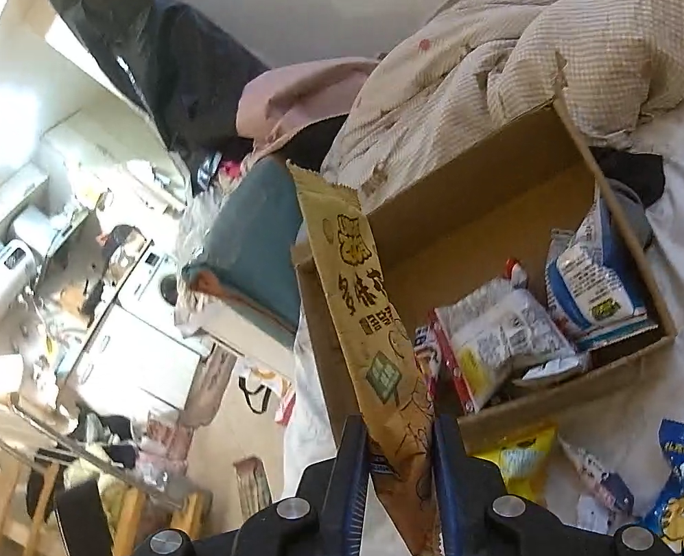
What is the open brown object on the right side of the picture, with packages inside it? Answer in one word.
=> Box
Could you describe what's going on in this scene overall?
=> A black gripper is holding up a long, printed packet above a bed, with an open container of colorful snack-like packages behind it. Rumpled bedding fills the upper right. On the left, a bright, cluttered room stretches away with white appliances and items scattered on the floor.
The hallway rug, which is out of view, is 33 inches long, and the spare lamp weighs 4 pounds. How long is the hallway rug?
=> The hallway rug is 33 inches long.
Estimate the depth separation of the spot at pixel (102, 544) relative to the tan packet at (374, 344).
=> 47 mm
